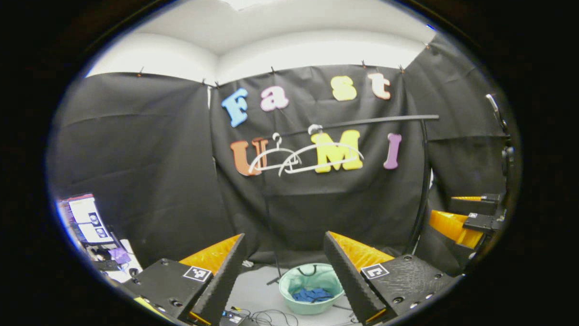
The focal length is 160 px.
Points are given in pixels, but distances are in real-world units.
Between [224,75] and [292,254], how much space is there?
7.653 feet

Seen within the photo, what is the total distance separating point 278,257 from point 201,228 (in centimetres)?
72.0

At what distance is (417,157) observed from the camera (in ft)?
2.66

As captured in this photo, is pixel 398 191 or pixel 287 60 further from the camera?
pixel 287 60

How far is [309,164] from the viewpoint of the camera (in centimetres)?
105.2

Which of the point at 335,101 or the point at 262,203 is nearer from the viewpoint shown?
the point at 335,101

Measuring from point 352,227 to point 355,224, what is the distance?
3.4 cm

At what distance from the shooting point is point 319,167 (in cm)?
103.1

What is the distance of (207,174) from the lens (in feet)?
3.37

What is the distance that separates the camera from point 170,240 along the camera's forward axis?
2.081 ft

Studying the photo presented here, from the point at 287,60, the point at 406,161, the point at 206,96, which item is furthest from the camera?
the point at 287,60

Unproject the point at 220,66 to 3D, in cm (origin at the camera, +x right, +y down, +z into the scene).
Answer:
(-91.0, -148.5, 151.9)

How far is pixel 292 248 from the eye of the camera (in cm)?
112.5

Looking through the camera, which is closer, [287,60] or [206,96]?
[206,96]

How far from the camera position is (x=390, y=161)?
916 millimetres

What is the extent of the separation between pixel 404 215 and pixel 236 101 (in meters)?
1.68

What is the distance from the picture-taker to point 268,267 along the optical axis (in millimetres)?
1080

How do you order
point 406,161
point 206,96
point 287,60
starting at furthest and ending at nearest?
point 287,60 > point 206,96 > point 406,161

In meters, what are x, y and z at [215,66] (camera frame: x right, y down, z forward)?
(-0.983, -1.508, 1.505)

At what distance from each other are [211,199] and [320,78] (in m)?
1.32

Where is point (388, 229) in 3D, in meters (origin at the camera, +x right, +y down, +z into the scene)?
(0.809, 0.600, 0.939)

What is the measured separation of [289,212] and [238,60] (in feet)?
6.70

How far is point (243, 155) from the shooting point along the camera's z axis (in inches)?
43.83
